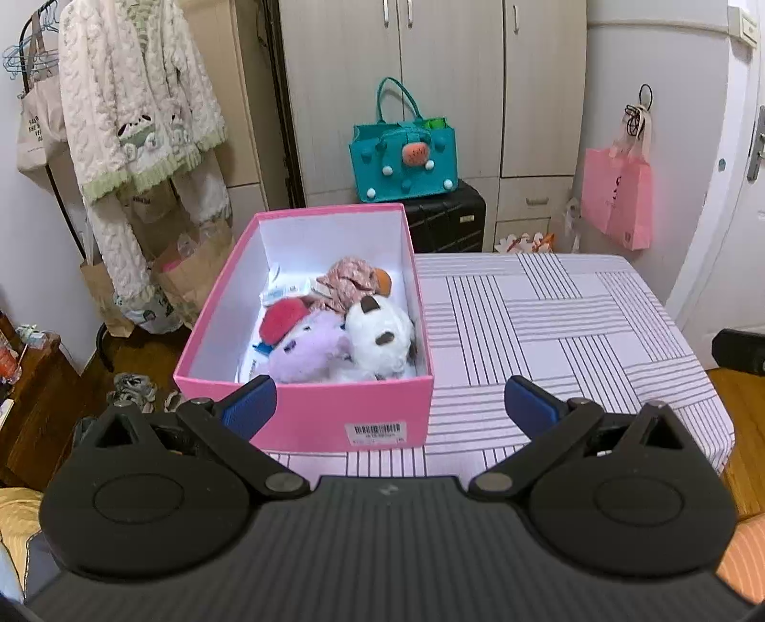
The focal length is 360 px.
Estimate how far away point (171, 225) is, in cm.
117.2
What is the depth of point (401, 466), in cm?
28.7
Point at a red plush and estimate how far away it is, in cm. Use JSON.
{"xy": [282, 317], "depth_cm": 36.3}
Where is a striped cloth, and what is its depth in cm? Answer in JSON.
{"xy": [549, 326], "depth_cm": 41.3}
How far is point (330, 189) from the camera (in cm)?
112.5
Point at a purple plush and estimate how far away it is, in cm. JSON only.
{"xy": [311, 351], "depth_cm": 28.3}
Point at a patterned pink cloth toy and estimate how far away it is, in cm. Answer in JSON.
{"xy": [351, 283], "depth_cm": 38.4}
